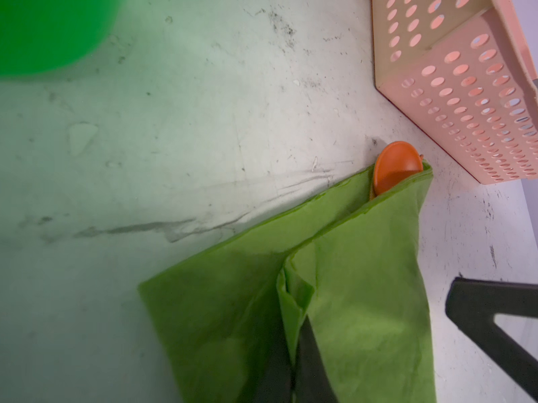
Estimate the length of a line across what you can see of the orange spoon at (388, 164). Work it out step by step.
True size ≈ 2.4 cm
Edge pixels: (381, 152), (399, 182)
Size in pixels = sqrt((399 - 381)^2 + (182 - 152)^2) = 35 px
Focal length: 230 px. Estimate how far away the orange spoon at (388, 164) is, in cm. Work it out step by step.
Depth = focal length * true size / size in pixels = 230 * 2.4 / 35 = 15.8 cm
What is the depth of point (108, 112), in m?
0.08
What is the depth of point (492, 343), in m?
0.09
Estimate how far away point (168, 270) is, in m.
0.08
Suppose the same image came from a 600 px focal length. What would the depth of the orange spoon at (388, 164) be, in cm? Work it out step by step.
Depth = focal length * true size / size in pixels = 600 * 2.4 / 35 = 41.1 cm
